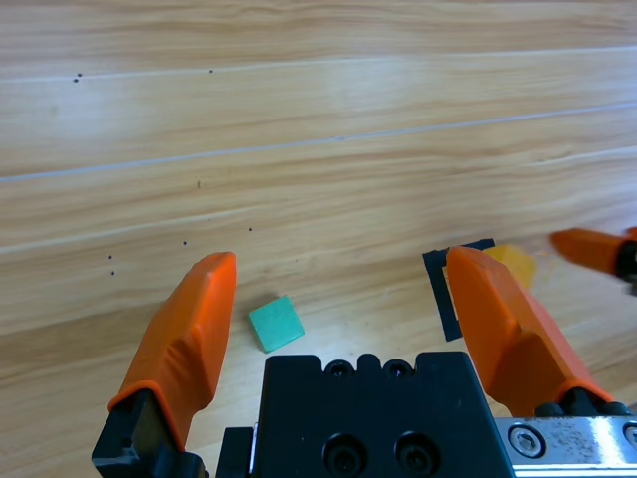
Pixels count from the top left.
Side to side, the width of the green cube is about 4.0 centimeters.
